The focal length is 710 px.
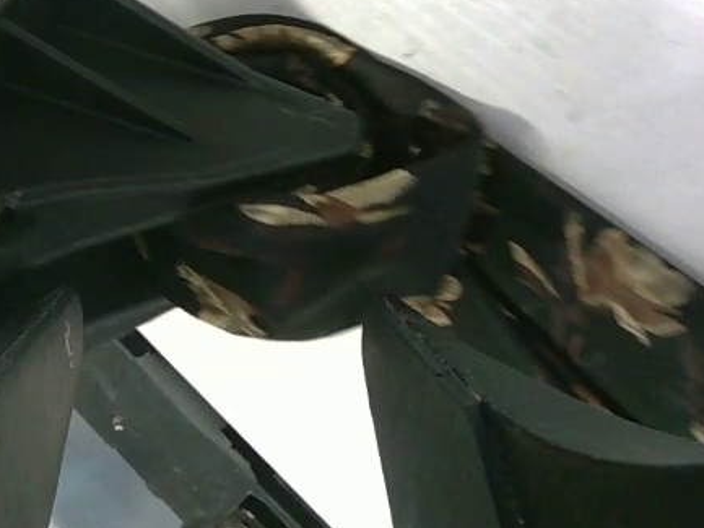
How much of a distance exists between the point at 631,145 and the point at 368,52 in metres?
0.062

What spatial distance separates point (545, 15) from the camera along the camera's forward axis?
145 millimetres

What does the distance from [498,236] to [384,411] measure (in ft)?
0.198

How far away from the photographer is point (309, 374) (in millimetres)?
270

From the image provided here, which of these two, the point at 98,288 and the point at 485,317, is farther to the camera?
the point at 485,317

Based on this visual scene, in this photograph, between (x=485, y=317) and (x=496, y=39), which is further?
(x=485, y=317)

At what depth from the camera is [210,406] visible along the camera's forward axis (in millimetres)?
347

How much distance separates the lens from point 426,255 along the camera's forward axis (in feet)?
0.556

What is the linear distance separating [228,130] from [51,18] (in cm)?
4.9

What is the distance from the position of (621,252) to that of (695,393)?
3.2cm

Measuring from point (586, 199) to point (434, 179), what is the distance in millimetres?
34

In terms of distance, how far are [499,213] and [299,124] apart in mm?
53

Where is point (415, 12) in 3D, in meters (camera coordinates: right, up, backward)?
(0.014, 0.057, -0.160)

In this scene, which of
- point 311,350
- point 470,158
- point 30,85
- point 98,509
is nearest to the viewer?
point 30,85

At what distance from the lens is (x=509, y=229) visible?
6.78 inches

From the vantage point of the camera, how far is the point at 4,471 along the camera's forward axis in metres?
0.095

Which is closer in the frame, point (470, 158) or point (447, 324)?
point (470, 158)

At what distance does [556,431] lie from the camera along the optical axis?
3.17 inches

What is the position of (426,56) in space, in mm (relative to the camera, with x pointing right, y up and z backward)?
(17, 48, -164)

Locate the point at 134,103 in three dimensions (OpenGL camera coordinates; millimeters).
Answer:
(-45, 33, -139)

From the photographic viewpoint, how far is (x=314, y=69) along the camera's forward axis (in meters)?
0.175

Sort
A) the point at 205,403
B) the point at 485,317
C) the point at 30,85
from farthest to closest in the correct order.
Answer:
the point at 205,403 → the point at 485,317 → the point at 30,85

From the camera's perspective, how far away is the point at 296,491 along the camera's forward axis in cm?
33.1
